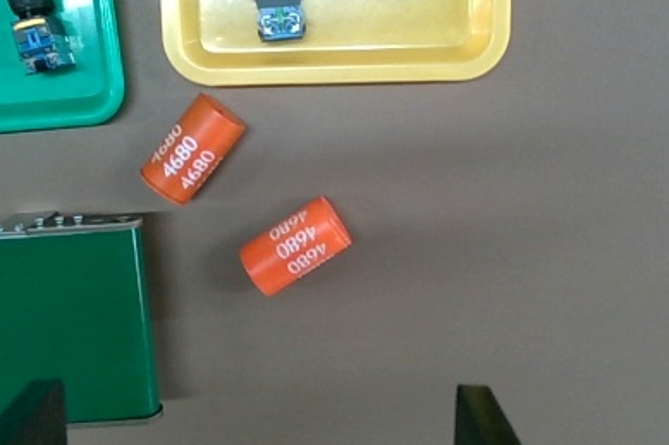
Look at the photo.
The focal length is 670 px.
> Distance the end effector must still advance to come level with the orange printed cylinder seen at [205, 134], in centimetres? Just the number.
35.6
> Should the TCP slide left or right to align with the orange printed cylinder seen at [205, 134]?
left
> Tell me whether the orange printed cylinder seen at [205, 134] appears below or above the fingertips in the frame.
above
